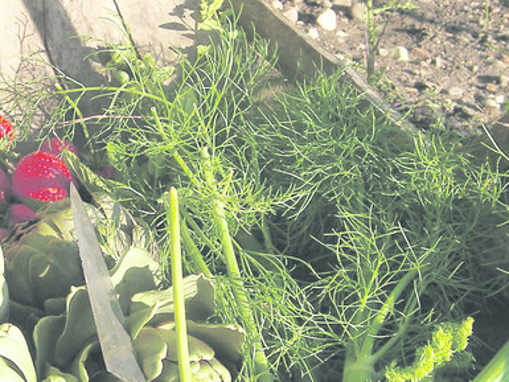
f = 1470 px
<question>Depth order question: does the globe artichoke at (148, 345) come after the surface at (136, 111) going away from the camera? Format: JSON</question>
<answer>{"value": false}</answer>
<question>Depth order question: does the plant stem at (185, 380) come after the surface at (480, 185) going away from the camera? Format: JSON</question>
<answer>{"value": false}</answer>
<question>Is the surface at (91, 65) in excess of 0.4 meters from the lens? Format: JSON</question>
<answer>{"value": true}</answer>
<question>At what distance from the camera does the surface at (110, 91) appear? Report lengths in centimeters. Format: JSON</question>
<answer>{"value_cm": 82.2}</answer>
